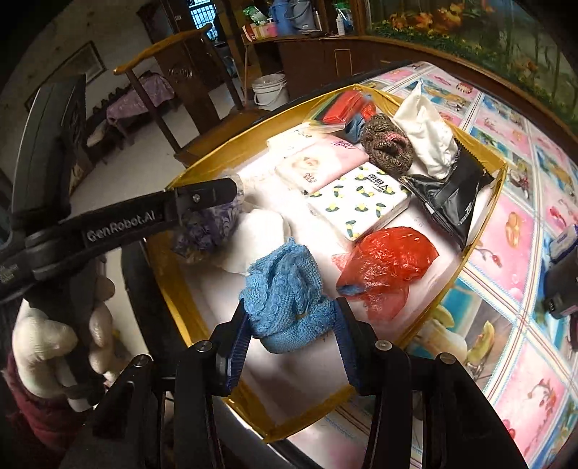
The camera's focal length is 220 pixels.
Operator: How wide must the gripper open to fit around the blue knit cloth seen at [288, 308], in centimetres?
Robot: Width-wise, the blue knit cloth seen at [288, 308] comes in at 4.2 centimetres.
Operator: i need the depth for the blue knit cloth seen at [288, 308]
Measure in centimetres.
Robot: From where the picture was taken, the blue knit cloth seen at [288, 308] is about 10.8 centimetres away.
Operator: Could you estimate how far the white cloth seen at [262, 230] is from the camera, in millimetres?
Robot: The range from the camera to the white cloth seen at [262, 230] is 172 millimetres.
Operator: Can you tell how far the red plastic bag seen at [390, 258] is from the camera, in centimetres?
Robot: The red plastic bag seen at [390, 258] sits 14.0 centimetres from the camera.
